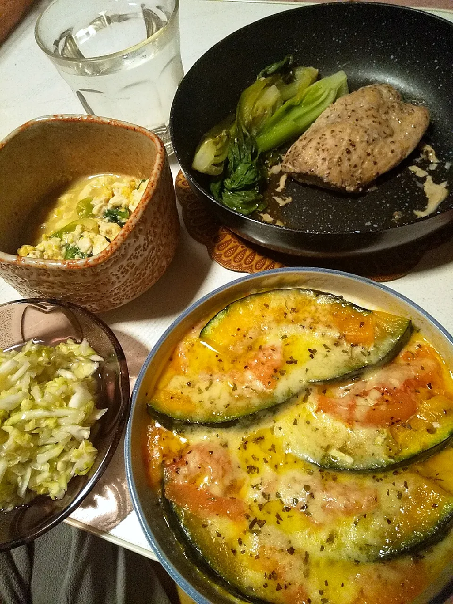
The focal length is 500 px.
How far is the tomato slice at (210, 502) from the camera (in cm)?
23.4
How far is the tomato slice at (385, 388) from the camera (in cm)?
24.4
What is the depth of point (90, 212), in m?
0.316
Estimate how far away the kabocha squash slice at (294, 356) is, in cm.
26.0
